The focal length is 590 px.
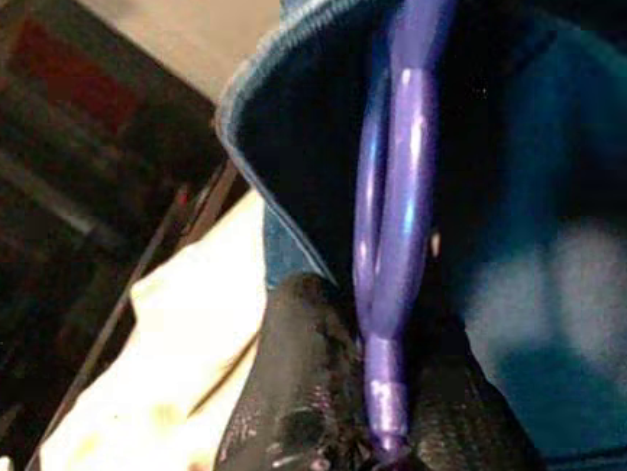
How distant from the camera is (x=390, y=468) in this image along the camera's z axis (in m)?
0.062

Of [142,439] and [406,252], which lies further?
[142,439]

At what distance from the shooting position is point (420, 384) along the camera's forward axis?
6.7cm

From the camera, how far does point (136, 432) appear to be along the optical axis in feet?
1.667

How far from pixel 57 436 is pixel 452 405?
2.009ft

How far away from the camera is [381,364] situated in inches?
2.63

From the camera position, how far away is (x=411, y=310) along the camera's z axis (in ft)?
0.221

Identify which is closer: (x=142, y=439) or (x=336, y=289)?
(x=336, y=289)

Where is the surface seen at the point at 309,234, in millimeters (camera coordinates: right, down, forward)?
(-1, 0, 83)

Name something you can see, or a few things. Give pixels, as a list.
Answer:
- hanger (398, 205)

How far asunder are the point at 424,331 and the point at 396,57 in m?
0.033

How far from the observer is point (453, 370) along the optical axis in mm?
67

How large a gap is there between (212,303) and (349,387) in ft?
1.646

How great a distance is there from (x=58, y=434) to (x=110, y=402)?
0.231 ft

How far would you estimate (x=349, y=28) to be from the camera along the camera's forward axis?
6.6 cm

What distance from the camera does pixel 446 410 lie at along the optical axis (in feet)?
0.209

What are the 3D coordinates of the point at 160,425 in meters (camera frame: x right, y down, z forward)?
(-0.134, 0.165, 0.505)
